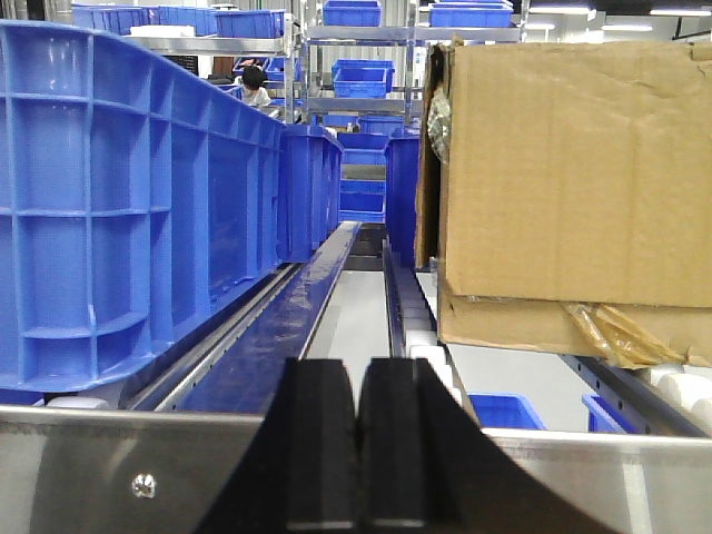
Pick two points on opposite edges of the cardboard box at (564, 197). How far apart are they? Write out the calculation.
Physical span ≈ 18.9 cm
Edge pixels: (564, 45), (564, 352)
Span in the image = 352 - 45 = 307 px
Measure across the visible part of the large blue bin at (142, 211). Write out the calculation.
Physical span ≈ 15.9 cm
Edge pixels: (142, 47), (142, 367)
Span in the image = 367 - 47 = 320 px
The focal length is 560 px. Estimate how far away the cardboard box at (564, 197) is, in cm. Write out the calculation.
Depth = focal length · physical span / span in the image = 560 · 18.9 / 307 = 34.5 cm
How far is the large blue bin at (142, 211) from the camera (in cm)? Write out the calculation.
Depth = focal length · physical span / span in the image = 560 · 15.9 / 320 = 27.8 cm
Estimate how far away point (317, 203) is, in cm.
71.5
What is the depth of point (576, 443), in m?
0.187
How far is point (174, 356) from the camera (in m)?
0.347
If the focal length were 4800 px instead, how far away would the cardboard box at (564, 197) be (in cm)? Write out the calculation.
Depth = focal length · physical span / span in the image = 4800 · 18.9 / 307 = 295.5 cm
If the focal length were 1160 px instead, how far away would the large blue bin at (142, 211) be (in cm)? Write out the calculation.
Depth = focal length · physical span / span in the image = 1160 · 15.9 / 320 = 57.6 cm
